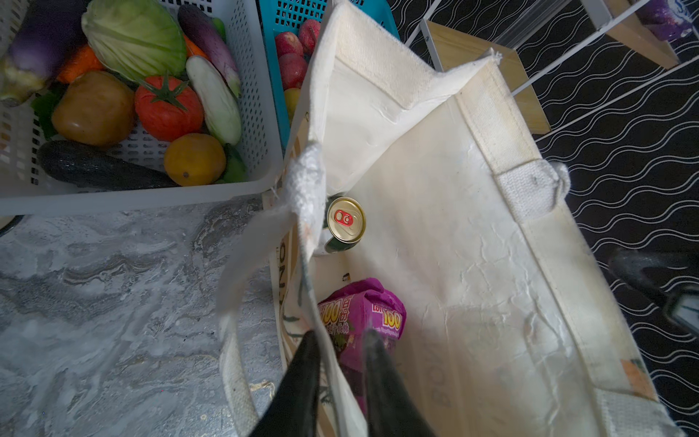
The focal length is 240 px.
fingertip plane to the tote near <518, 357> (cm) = 7
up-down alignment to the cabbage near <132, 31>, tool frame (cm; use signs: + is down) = -13
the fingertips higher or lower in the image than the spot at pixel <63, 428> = higher
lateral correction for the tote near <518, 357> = right
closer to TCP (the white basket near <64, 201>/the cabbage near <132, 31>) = white basket
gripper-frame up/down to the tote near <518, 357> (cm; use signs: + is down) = 12
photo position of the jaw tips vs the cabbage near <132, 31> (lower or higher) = lower
